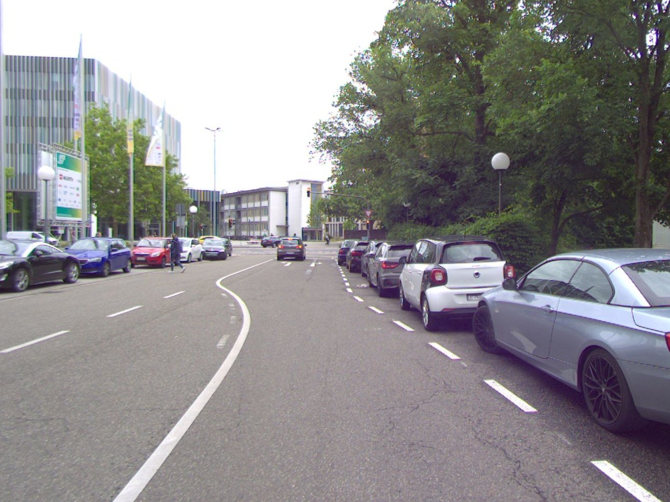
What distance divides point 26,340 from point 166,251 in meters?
18.9

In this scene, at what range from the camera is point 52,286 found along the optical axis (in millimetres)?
15685

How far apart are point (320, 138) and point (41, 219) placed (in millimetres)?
21720

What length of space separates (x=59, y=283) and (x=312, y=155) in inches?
828

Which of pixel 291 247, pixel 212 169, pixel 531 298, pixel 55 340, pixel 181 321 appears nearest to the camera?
pixel 531 298

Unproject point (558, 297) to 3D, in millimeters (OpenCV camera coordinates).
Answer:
(2162, 433, 4612)

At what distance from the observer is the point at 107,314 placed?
10.1 meters

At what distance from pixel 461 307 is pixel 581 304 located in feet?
12.1

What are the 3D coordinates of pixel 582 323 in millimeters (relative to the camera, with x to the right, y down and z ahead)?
(2150, 607, 4126)

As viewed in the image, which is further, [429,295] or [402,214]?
[402,214]

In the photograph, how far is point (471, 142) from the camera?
2158 cm

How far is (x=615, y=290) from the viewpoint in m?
3.89

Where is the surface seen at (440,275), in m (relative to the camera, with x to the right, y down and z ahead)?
(1.76, 0.39, 8.04)

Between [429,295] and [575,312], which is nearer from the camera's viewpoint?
[575,312]

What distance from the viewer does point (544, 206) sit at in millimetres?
17556

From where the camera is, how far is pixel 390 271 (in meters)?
12.7

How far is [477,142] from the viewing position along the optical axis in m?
21.3

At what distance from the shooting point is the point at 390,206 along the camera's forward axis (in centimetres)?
3459

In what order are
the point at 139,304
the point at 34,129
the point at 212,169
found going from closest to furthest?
the point at 139,304 → the point at 212,169 → the point at 34,129

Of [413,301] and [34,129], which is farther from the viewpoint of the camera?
[34,129]

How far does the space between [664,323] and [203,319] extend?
7.63m

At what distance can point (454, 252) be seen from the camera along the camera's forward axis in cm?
797

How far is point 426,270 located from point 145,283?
37.3 ft
